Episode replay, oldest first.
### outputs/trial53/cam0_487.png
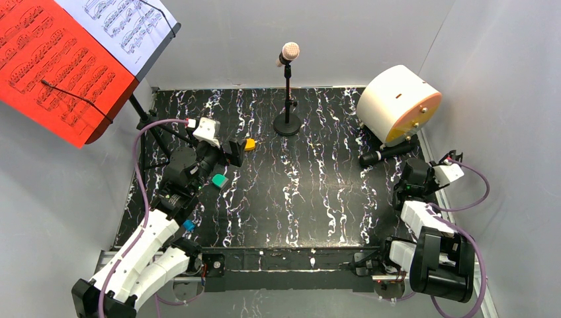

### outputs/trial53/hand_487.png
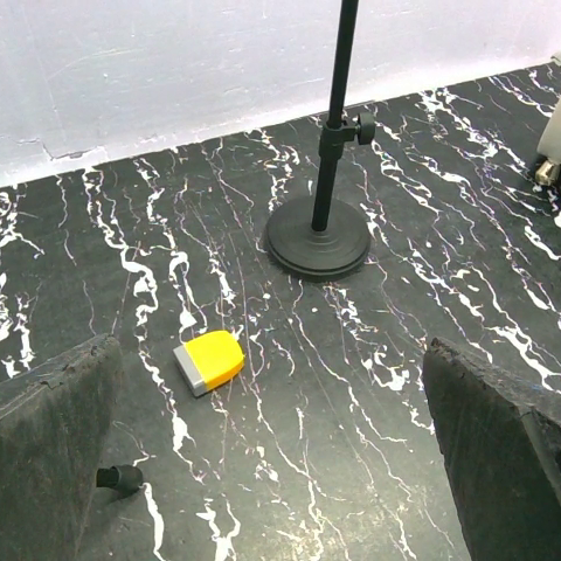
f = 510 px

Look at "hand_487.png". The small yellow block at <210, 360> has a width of 0.052 metres.
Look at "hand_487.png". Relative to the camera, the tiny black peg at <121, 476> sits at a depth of 0.365 metres.
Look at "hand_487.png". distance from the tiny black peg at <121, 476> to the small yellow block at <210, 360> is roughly 0.113 metres
